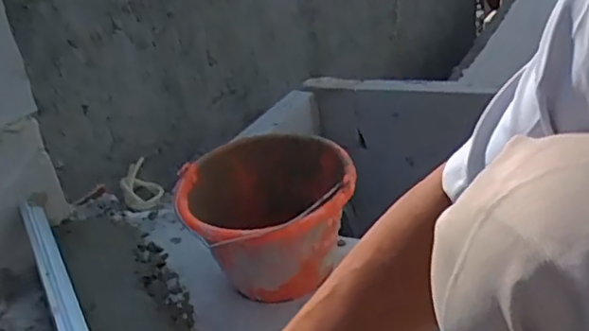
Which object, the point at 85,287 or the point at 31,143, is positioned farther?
the point at 31,143

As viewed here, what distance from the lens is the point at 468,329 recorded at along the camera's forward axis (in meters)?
0.266

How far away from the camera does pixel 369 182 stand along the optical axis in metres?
1.730

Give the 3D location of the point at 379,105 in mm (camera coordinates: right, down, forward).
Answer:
(235, -167, 1691)

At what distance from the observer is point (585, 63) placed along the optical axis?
0.968 ft

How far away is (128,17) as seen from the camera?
1894 mm

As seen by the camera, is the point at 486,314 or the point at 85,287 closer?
the point at 486,314

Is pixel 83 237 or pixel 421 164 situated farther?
pixel 421 164

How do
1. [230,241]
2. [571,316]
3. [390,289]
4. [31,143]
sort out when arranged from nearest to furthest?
[571,316] < [390,289] < [230,241] < [31,143]

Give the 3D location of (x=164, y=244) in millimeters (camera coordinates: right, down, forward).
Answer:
(-217, 132, 1014)

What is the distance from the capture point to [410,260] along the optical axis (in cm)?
44.3

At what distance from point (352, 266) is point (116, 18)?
1612 mm

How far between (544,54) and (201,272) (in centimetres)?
71.5

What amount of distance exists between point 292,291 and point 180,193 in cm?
20.6

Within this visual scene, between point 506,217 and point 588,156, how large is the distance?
4.9 cm

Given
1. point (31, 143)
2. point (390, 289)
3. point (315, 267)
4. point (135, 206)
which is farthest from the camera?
point (135, 206)

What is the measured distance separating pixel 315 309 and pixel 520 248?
0.247 meters

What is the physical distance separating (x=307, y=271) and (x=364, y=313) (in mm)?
375

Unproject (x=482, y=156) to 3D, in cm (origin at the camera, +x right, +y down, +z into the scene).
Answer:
(12.3, -0.6, 40.0)

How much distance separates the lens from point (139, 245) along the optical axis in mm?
1012

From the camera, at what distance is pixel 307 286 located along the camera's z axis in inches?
32.99

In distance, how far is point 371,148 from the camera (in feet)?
5.653

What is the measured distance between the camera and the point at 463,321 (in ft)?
0.877
